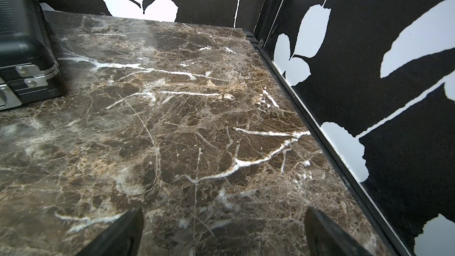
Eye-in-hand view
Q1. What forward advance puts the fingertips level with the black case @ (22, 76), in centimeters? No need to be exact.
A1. Approximately 9 cm.

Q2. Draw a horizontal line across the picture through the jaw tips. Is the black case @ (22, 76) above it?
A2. Yes.

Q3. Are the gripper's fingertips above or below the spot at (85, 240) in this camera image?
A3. Above.

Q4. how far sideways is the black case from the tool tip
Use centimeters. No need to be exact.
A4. Left: 19 cm.

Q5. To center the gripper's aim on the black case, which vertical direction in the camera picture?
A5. Up.

